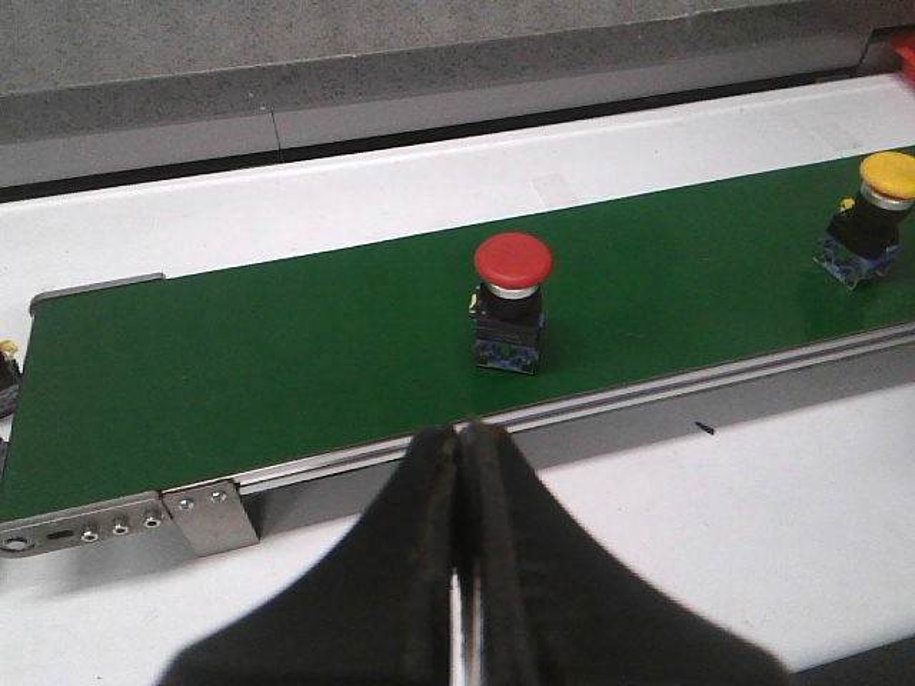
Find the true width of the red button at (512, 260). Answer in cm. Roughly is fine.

4

